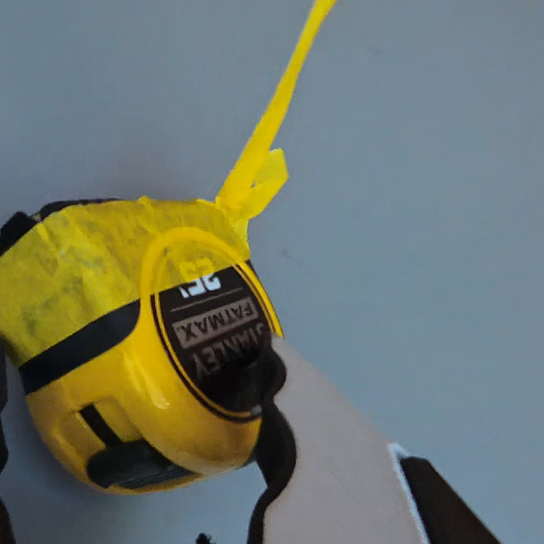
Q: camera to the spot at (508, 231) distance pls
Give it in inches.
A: Approximately 12.9in.
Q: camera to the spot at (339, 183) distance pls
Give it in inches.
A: Approximately 10.8in.
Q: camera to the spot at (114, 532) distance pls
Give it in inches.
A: Approximately 6.1in.
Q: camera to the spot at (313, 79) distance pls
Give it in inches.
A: Approximately 11.5in.
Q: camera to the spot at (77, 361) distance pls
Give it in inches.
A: Approximately 4.6in.
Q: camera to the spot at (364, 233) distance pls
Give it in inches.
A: Approximately 10.7in.
